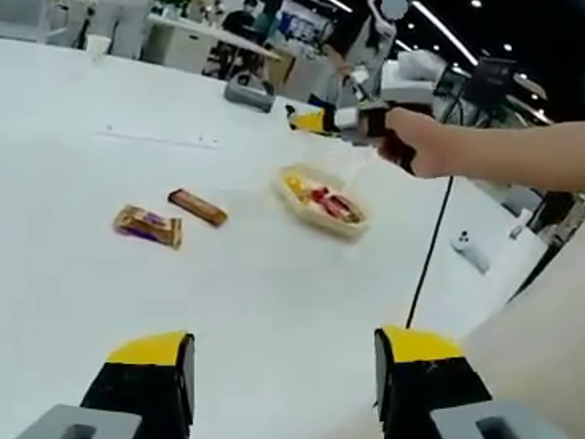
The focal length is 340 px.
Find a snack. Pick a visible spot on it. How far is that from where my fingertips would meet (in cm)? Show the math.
Where the fingertips would meet: pixel (273, 308), depth ~ 12.4 cm
Snack: pixel (193, 205), depth ~ 46.6 cm
Forward = object depth - fingertip depth = 46.6 - 12.4 = 34.2 cm
Right of the fingertips ~ -11.9 cm
Down from the fingertips ~ -1.1 cm
Total distance = sqrt(forward**2 + right**2 + down**2) = sqrt(34.2**2 + (-11.9)**2 + (-1.1)**2) = 36.2 cm
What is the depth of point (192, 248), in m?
0.403
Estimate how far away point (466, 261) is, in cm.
73.2
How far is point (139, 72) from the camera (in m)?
0.951
